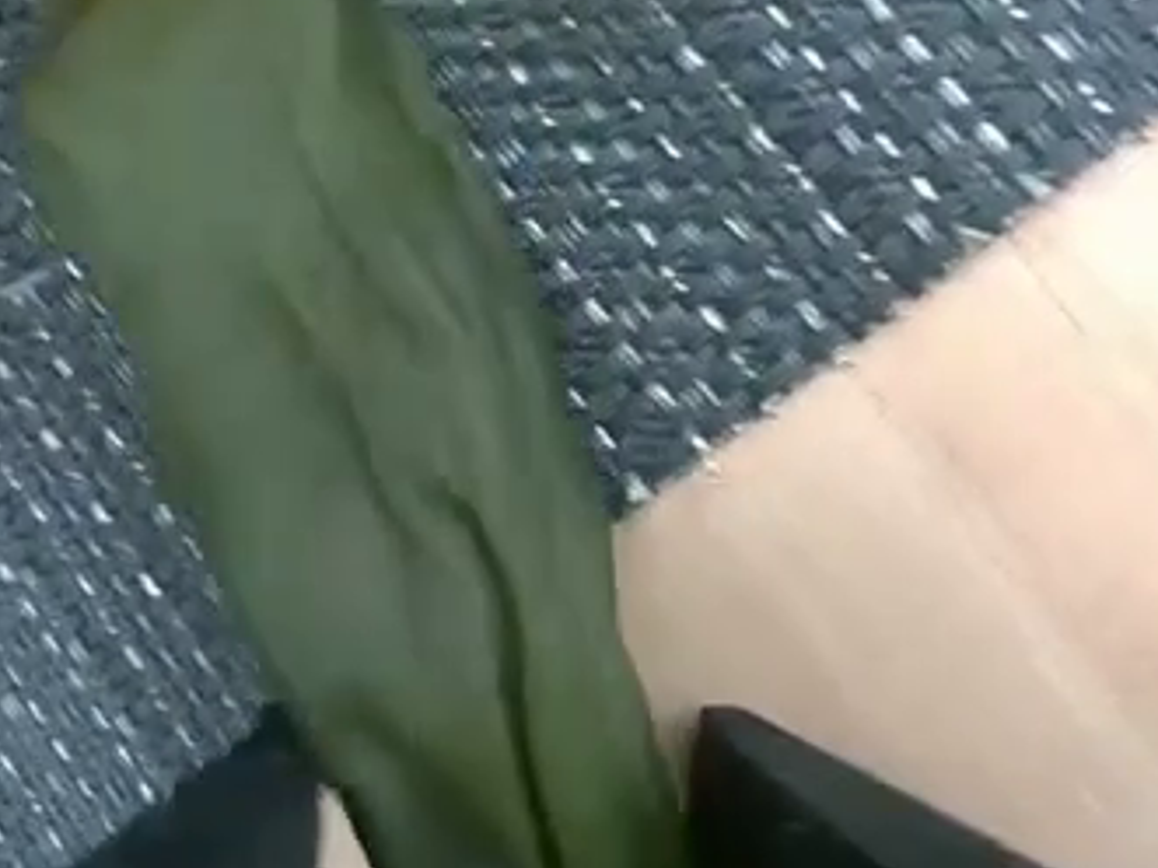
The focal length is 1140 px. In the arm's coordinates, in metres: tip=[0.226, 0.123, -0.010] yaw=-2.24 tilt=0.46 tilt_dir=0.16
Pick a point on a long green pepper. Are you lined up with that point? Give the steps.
Long green pepper: pixel (362, 512)
Going straight down, the gripper lands at: (520, 747)
Offset right in the picture ≈ -0.013 m
Offset up in the picture ≈ 0.023 m
Picture right, in the arm's axes = (cos(yaw), sin(yaw)) = (cos(-2.24), sin(-2.24)) = (-0.620, -0.784)
Picture up, in the arm's axes = (-sin(yaw), cos(yaw)) = (0.784, -0.620)
Move = offset right · picture right + offset up · picture up = -0.013 · (-0.620, -0.784) + 0.023 · (0.784, -0.620) = (0.026, -0.004) m
Goal = tip + move = (0.226, 0.123) + (0.026, -0.004) = (0.252, 0.119) m
Distance to move = √(0.026² + (-0.004)²) = 0.026 m
Lined up (within 0.02 m)? 0.026 ≥ 0.02, so no
